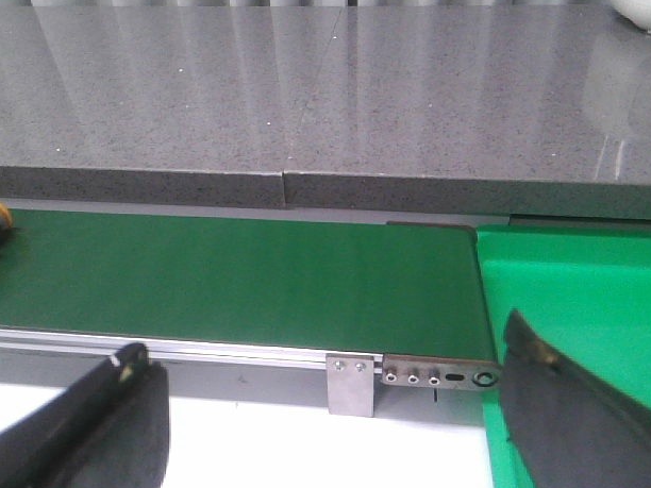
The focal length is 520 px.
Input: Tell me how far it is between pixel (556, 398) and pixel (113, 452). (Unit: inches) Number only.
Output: 3
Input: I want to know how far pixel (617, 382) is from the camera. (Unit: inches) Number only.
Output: 17
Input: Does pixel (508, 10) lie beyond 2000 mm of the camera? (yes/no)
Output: no
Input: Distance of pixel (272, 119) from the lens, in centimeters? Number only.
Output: 61
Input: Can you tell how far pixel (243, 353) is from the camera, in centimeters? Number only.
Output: 37
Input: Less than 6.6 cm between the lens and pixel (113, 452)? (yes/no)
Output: no
